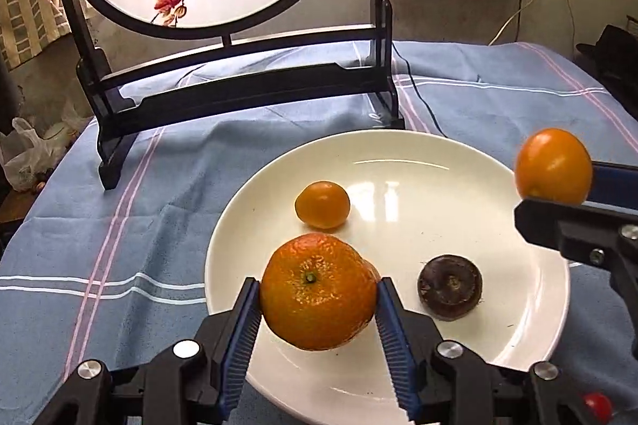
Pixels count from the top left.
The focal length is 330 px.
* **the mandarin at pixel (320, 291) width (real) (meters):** 0.04
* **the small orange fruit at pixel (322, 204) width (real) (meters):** 0.04
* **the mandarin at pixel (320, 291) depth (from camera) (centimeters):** 10
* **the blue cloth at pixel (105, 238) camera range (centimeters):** 28
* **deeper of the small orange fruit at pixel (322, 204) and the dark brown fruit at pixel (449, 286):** small orange fruit
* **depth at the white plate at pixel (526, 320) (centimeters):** 18
